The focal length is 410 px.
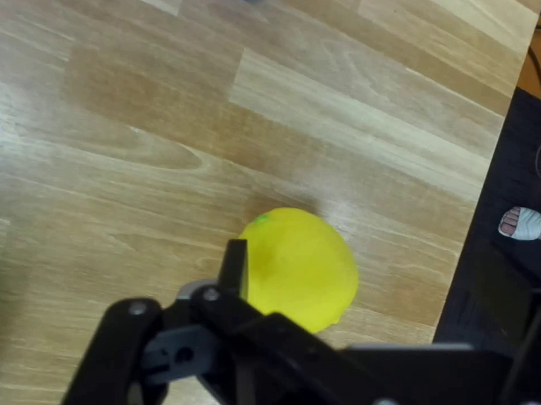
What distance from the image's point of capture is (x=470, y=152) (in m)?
0.242

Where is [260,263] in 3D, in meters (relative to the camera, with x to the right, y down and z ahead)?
(-0.004, 0.024, 0.165)

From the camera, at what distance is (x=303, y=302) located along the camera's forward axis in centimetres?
16.5

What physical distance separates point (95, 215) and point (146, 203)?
0.87 inches

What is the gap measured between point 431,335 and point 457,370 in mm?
174

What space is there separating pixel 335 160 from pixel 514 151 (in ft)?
4.033

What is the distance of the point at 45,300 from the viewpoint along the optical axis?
0.184 m

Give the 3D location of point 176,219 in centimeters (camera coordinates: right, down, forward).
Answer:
(-4.4, 0.8, 19.7)

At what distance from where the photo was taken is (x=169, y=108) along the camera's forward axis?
0.628 feet

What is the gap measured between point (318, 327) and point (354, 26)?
5.99 inches

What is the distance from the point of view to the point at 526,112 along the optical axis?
1216mm

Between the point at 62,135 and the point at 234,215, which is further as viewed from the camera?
the point at 234,215

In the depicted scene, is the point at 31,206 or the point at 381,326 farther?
the point at 381,326

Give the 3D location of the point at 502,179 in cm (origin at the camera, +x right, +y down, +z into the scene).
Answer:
(69.5, -6.8, 121.6)

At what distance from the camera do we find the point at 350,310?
0.749 feet

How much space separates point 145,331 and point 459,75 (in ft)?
0.722

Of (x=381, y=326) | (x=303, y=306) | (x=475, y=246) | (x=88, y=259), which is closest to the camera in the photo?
(x=303, y=306)

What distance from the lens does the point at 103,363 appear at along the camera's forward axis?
9.0 centimetres

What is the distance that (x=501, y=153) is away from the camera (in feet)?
3.954

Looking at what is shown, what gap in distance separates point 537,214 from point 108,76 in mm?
1368

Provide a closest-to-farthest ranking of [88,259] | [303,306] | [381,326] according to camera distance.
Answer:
[303,306] → [88,259] → [381,326]

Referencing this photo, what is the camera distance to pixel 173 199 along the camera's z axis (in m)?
0.195

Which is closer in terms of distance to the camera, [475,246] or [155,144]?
[155,144]
